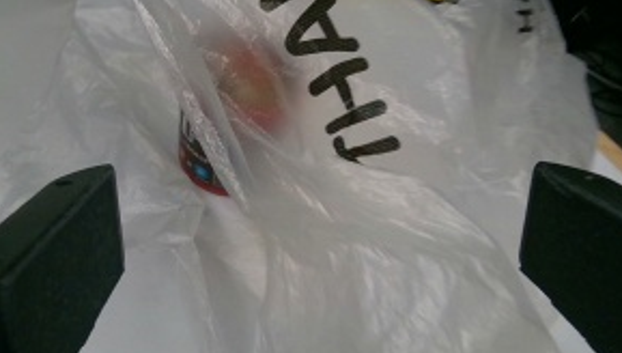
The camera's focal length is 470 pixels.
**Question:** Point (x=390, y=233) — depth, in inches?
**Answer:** 10.9

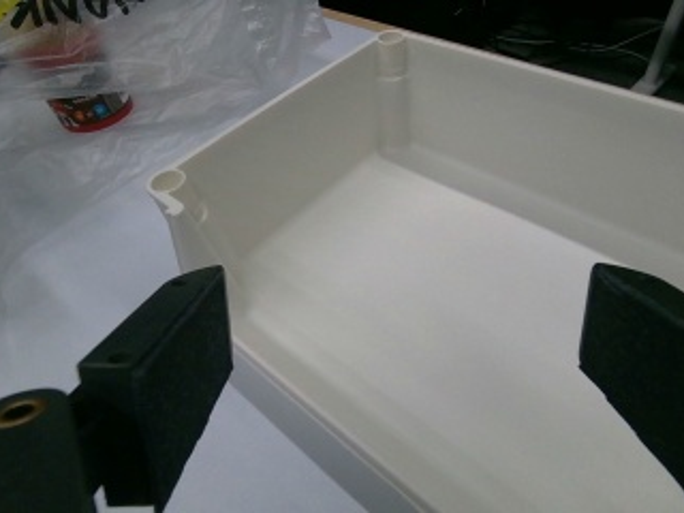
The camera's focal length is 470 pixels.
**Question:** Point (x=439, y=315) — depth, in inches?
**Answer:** 9.8

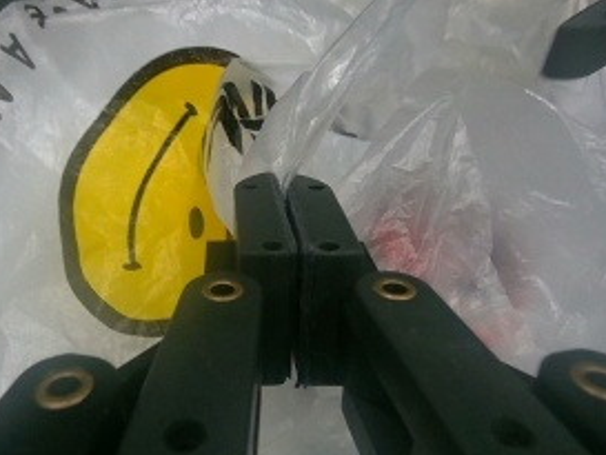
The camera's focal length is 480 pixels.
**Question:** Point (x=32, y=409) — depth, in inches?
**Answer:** 2.1

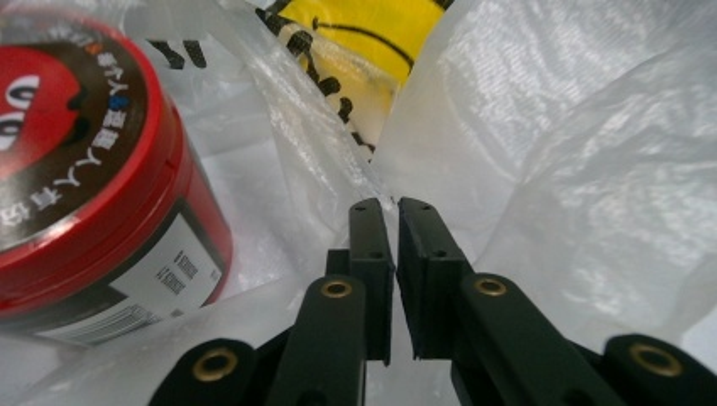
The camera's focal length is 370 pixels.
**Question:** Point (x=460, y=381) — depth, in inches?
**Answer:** 2.8

